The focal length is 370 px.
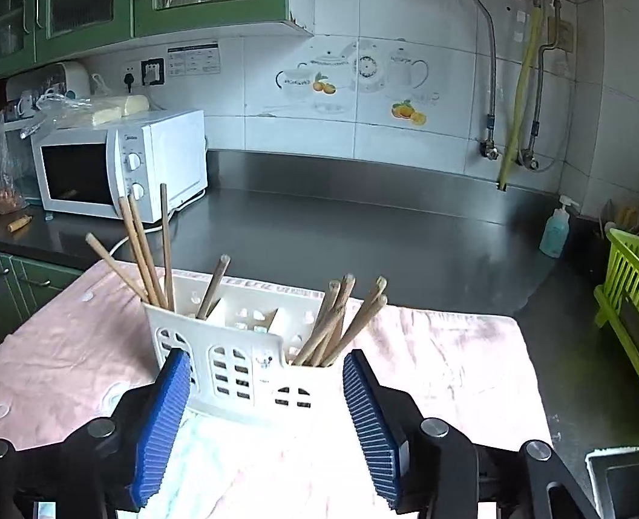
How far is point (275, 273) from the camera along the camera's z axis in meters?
0.688

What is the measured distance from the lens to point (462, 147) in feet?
3.215

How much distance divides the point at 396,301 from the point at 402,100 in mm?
607

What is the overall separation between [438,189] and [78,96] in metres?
1.155

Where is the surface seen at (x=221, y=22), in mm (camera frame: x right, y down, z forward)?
(-182, -490, 633)

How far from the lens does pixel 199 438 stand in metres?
0.351

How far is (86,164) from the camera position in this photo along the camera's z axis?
31.12 inches

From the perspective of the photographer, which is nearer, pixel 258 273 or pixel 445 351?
pixel 445 351

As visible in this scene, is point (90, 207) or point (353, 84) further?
point (353, 84)

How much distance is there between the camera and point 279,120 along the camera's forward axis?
1.032 metres

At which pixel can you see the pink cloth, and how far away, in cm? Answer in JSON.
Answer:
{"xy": [265, 518], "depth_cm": 28.1}

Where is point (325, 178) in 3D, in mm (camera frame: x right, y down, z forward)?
(20, -236, 1072)

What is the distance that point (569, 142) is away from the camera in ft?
2.880

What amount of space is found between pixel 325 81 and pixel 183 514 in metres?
1.019

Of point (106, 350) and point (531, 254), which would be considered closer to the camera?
point (106, 350)

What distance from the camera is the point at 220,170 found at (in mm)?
1109

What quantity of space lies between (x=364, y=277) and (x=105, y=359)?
469mm

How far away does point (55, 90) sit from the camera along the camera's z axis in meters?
0.869
